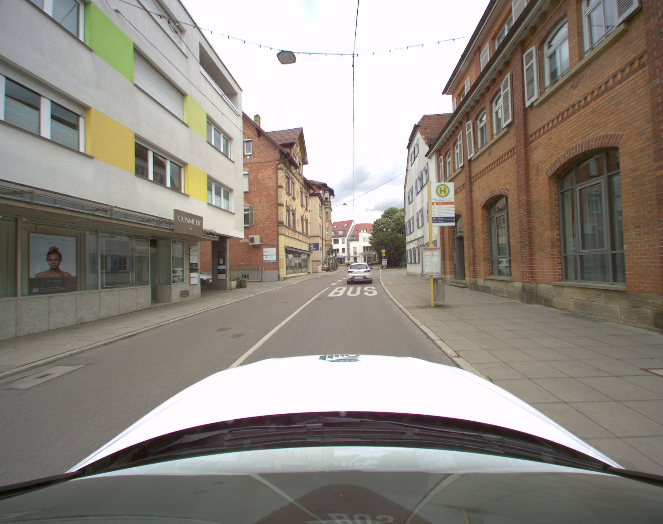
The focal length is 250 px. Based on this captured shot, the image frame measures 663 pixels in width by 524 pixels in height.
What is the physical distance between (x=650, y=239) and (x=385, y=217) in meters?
55.9

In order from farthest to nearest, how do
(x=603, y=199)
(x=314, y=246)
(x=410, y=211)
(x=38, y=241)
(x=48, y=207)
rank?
(x=314, y=246)
(x=410, y=211)
(x=38, y=241)
(x=603, y=199)
(x=48, y=207)

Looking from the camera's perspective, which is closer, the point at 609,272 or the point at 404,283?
the point at 609,272

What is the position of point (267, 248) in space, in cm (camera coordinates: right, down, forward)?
(-621, -106, 2250)

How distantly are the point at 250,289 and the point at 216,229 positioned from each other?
4.29 metres

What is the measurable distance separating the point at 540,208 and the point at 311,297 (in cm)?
868

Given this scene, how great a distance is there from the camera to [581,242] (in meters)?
6.16

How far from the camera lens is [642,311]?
4721 millimetres

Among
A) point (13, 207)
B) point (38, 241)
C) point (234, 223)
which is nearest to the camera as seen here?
point (13, 207)

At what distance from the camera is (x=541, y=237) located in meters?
7.14

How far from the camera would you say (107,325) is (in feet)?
21.2

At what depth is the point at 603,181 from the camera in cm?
559

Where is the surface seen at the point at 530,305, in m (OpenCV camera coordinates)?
(5.63, 1.28, 7.20)

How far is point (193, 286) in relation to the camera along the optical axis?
11.0 meters

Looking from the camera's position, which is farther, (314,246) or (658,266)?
(314,246)

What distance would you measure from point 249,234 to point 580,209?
71.2 ft

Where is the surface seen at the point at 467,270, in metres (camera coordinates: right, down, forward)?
(6.24, 0.48, 11.75)

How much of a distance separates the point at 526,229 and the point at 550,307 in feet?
7.61

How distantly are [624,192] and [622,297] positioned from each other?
2099 mm

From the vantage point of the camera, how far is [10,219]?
229 inches

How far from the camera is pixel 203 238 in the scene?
10258 millimetres

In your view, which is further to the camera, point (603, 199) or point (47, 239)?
point (47, 239)

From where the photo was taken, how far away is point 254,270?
74.0ft
